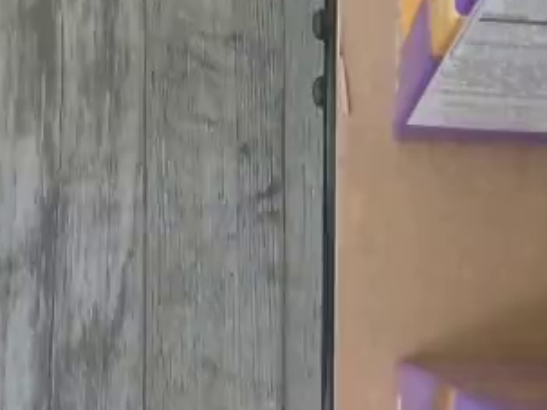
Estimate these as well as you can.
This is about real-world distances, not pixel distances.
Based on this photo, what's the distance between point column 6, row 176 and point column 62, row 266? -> 3.5 cm
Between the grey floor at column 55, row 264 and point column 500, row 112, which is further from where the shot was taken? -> The grey floor at column 55, row 264
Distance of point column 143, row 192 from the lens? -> 37.7 cm
